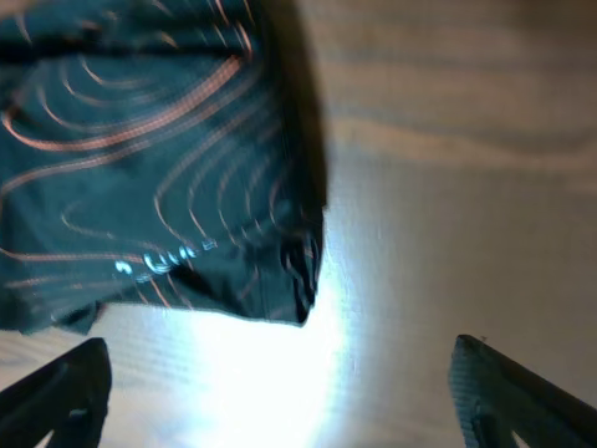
Which object, the spot at pixel (147,244) or the spot at pixel (270,411), has more distance to the camera? The spot at pixel (270,411) is further away.
How far back from the lens is the spot at pixel (437,138)? (in cm) It's 19.7 centimetres away.
How far off is the spot at pixel (530,24) from whoever took this picture? (in cm) I'd say 17.5 centimetres.
